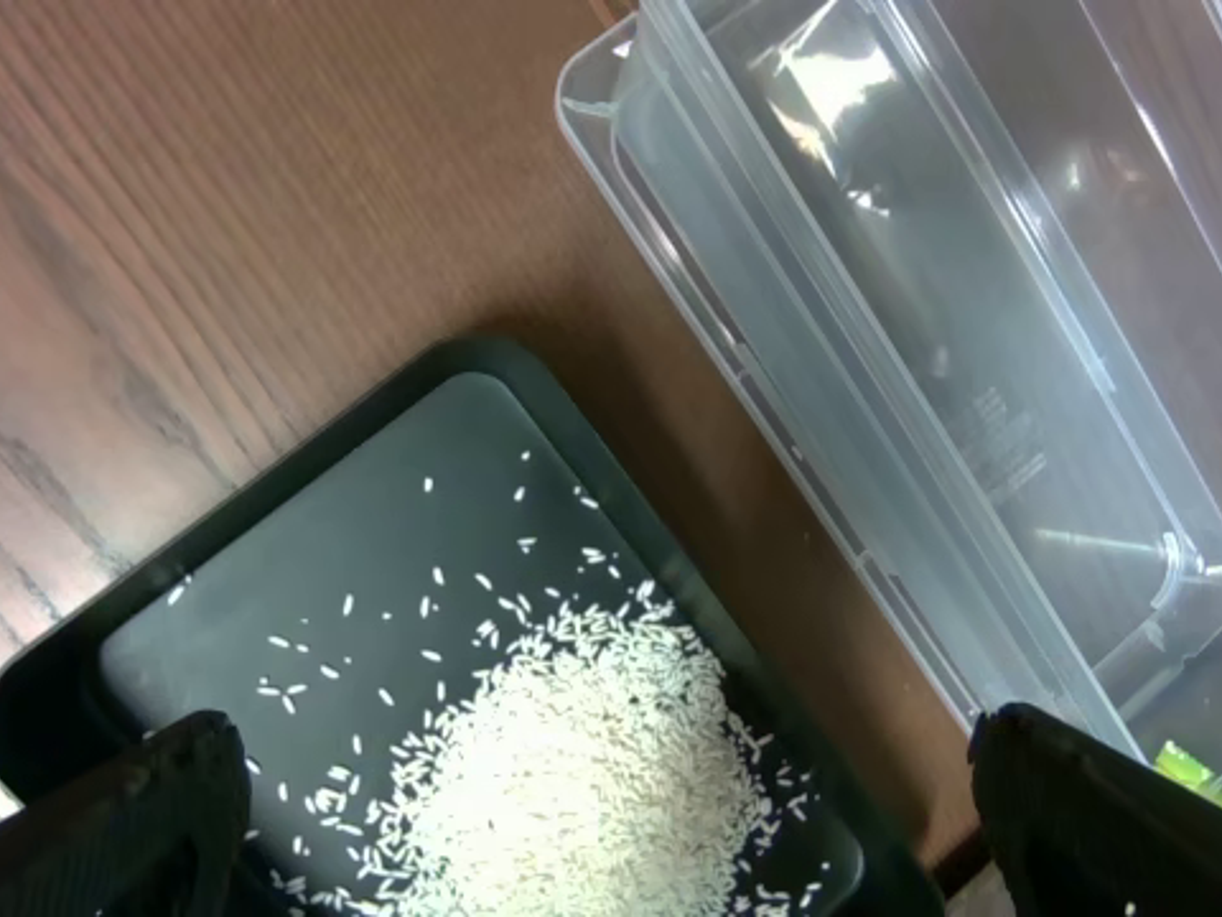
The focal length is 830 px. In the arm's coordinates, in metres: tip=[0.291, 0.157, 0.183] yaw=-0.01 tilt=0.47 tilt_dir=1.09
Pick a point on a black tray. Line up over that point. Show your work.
Black tray: pixel (92, 686)
Spot straight below the gripper: (472, 538)
Error right in the picture ≈ -0.120 m
Error up in the picture ≈ -0.045 m
Picture right, in the arm's axes = (cos(yaw), sin(yaw)) = (cos(-0.01), sin(-0.01)) = (1.000, -0.010)
Picture up, in the arm's axes = (-sin(yaw), cos(yaw)) = (0.010, 1.000)
Move = error right × picture right + error up × picture up = -0.120 × (1.000, -0.010) + (-0.045) × (0.010, 1.000) = (-0.120, -0.044) m
Goal = tip + move = (0.291, 0.157) + (-0.120, -0.044) = (0.171, 0.113) m
Distance to move = √((-0.120)² + (-0.044)²) = 0.128 m
Lined up before the move (within 0.02 m)? 0.128 ≥ 0.02, so no
